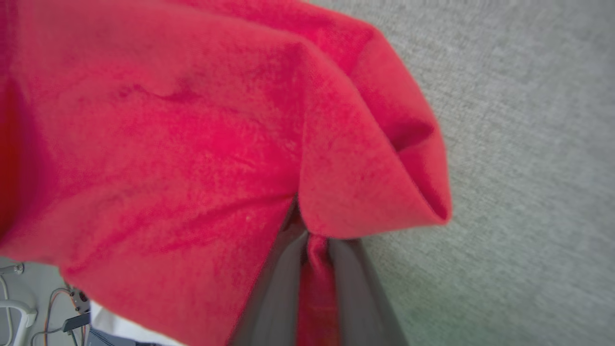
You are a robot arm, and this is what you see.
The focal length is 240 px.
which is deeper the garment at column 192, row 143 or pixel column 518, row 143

garment at column 192, row 143

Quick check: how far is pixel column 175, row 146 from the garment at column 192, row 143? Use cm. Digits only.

0.9

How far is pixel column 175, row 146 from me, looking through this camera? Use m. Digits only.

0.108

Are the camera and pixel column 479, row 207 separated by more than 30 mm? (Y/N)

Y

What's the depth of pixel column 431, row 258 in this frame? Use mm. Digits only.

87

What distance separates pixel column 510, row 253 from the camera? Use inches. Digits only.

3.1

